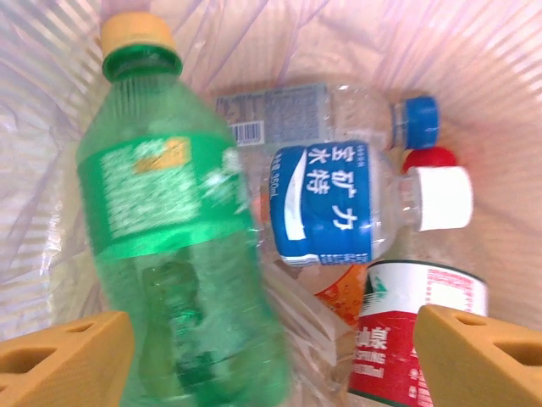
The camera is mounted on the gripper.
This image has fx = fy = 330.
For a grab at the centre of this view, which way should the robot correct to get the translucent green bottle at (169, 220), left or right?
Left
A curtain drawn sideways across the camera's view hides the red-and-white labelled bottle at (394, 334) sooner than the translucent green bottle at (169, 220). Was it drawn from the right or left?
Right
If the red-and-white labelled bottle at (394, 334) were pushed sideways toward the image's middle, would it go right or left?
Left
